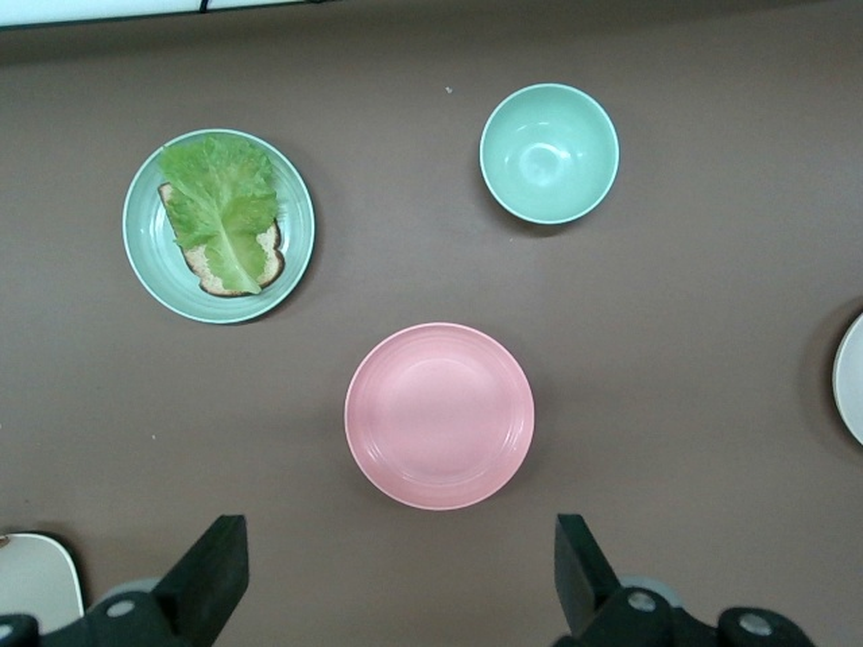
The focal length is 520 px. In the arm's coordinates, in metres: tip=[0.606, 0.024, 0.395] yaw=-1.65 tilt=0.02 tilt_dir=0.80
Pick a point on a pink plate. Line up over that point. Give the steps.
Pink plate: pixel (440, 417)
Going straight down, the gripper lands at: (432, 359)
Gap right in the image ~ 0.008 m
Gap up in the image ~ -0.064 m
Image right, in the arm's axes = (cos(yaw), sin(yaw)) = (cos(-1.65), sin(-1.65)) = (-0.079, -0.997)
Image up, in the arm's axes = (-sin(yaw), cos(yaw)) = (0.997, -0.079)
Move = gap right * image right + gap up * image up = 0.008 * (-0.079, -0.997) + (-0.064) * (0.997, -0.079) = (-0.064, -0.003) m
Target = tip + move = (0.606, 0.024) + (-0.064, -0.003) = (0.542, 0.021) m
Length of the move = sqrt((-0.064)**2 + (-0.003)**2) = 0.064 m
Lined up already (within 0.02 m)? 0.064 >= 0.02, so no
